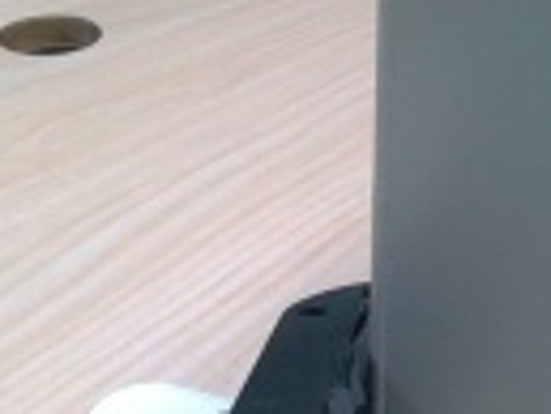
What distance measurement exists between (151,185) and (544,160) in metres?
0.329

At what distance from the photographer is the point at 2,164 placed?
1.326 ft

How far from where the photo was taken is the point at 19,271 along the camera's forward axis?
0.344m

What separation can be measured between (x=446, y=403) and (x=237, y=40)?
0.437m

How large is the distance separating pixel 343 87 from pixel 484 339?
39.0 cm

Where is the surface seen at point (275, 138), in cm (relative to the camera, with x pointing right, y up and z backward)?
(0.2, 2.9, -42.1)

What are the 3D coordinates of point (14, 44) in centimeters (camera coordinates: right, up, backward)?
(-12.2, 7.7, -50.1)

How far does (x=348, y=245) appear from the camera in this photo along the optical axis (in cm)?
35.2

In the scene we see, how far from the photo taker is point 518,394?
7.9 cm

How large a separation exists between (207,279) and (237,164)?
8.0 cm

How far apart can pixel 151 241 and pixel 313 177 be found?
75 millimetres

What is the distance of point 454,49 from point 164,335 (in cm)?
25.8

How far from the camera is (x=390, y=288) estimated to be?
79 mm

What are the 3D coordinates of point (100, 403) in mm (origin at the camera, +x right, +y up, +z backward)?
(-50, -59, -286)

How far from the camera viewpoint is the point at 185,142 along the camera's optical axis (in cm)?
41.7

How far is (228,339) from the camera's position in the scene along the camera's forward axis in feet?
1.016

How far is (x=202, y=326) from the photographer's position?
1.036 feet

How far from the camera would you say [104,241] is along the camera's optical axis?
35.7 centimetres
